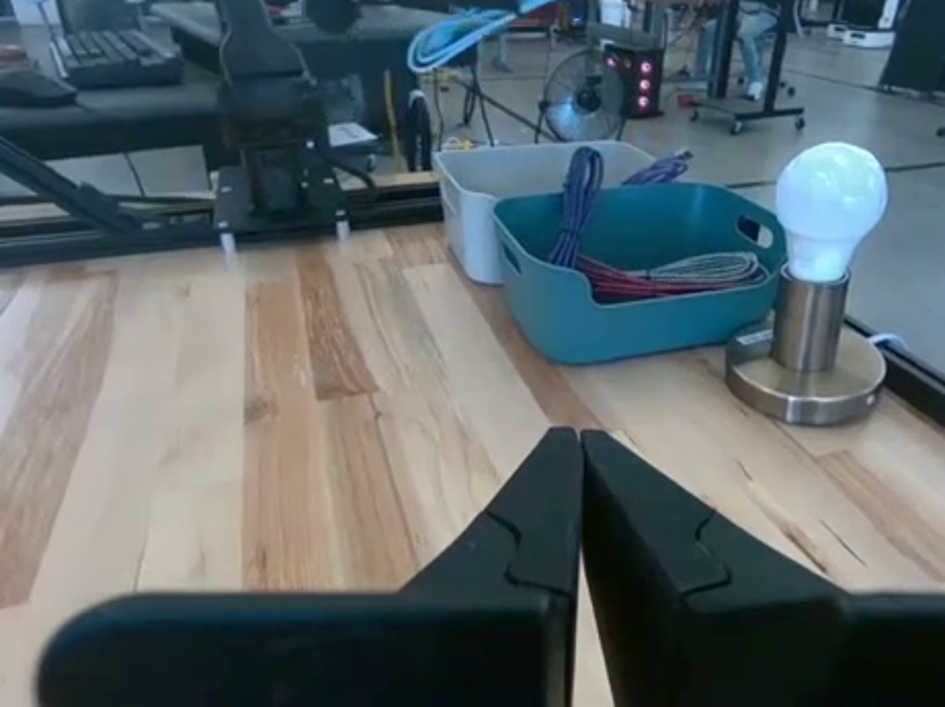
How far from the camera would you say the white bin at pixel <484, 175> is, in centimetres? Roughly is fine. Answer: about 64 cm
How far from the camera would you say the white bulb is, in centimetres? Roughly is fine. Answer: about 35 cm
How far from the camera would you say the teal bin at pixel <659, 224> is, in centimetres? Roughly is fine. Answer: about 56 cm
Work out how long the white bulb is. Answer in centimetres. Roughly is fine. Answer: about 8 cm
